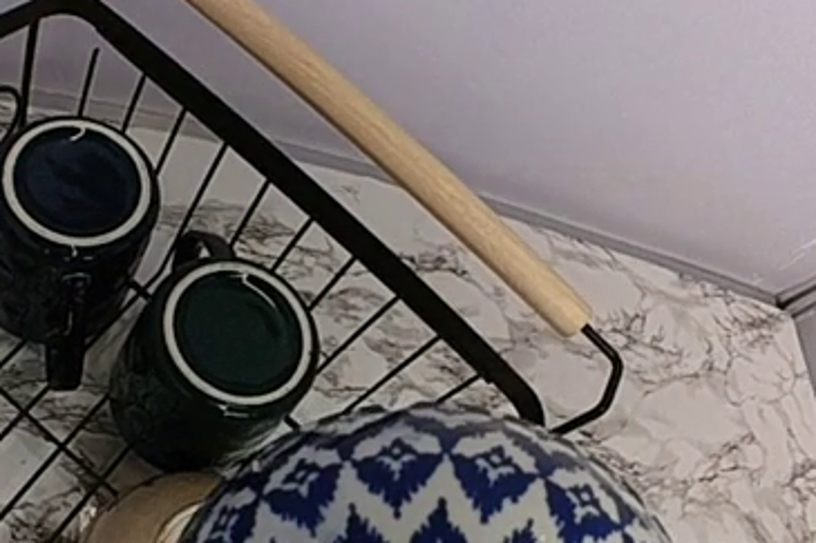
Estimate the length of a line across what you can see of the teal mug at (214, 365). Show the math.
Physical span ≈ 7.9 cm
Endpoints: (134, 325), (293, 406)
Apparent span = √((293 - 134)² + (406 - 325)²) = 178 px
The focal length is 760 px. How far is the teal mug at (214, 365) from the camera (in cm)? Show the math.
Distance from the camera = focal length · physical span / apparent span = 760 · 7.9 / 178 = 33.7 cm
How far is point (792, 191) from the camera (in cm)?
66.7
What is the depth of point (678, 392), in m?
0.671
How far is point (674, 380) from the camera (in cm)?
67.1
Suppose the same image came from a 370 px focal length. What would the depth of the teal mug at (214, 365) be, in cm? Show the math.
Distance from the camera = focal length · physical span / apparent span = 370 · 7.9 / 178 = 16.4 cm
